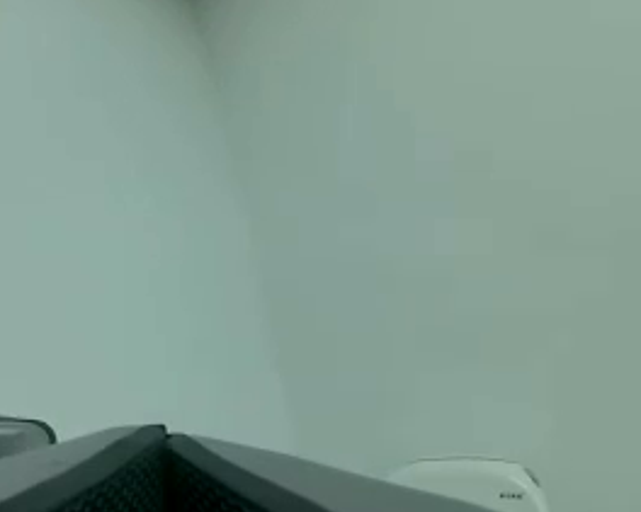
sensor-to-spot at pixel (x=273, y=175) distance (m): 1.181
the spot at pixel (x=438, y=144) camera range (m): 0.966
the spot at pixel (x=185, y=6) distance to camera (m): 1.194
the spot at pixel (x=404, y=299) distance from viewpoint (m): 1.027
depth at the spot at pixel (x=506, y=239) (m): 0.914
viewer distance to the spot at pixel (x=285, y=180) (m): 1.164
real distance the spot at pixel (x=438, y=144) to the spot at pixel (x=185, y=6) (m): 1.062
